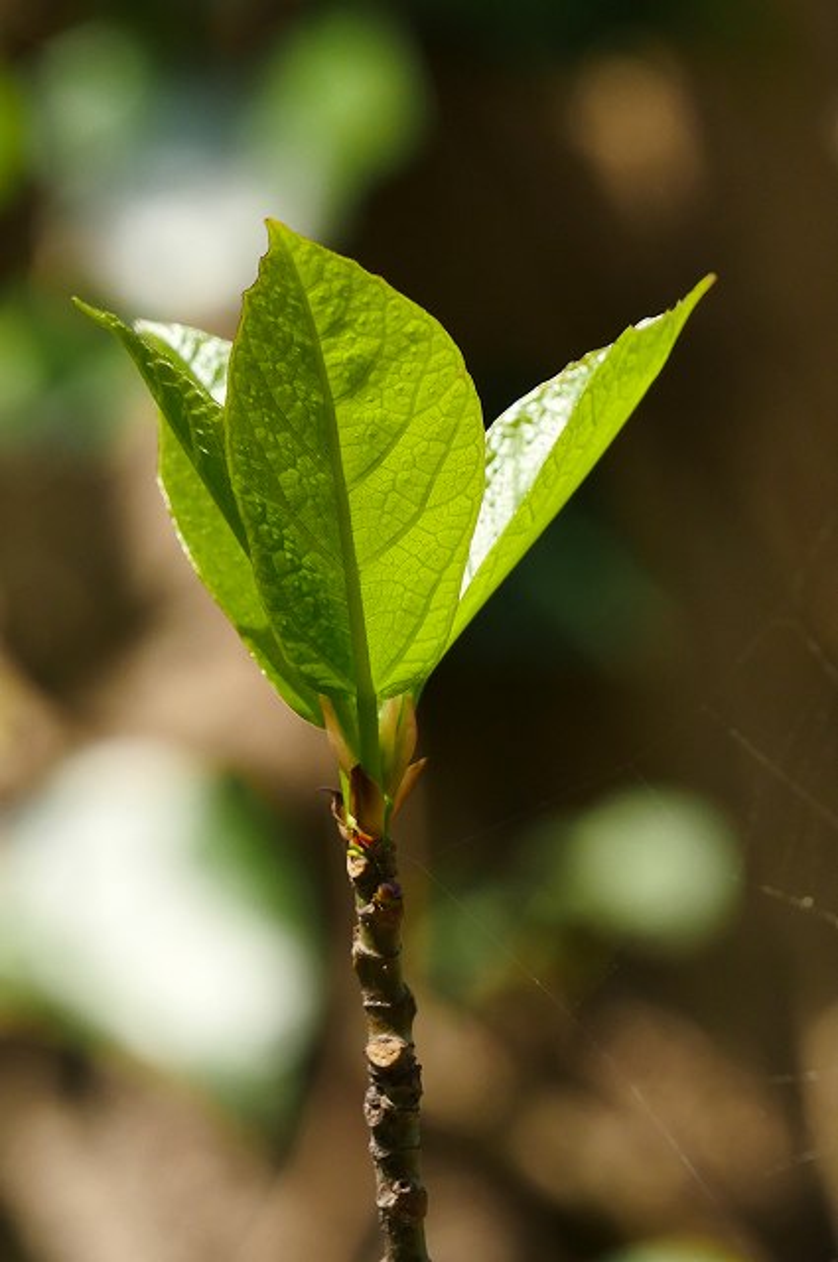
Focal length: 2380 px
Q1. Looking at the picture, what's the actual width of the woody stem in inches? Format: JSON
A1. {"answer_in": 0.2}

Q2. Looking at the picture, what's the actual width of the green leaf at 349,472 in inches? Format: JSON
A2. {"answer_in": 1.1}

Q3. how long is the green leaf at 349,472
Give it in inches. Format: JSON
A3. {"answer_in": 2.4}

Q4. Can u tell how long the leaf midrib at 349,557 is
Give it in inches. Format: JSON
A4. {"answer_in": 2.6}

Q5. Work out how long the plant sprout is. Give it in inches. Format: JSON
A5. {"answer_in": 4.6}

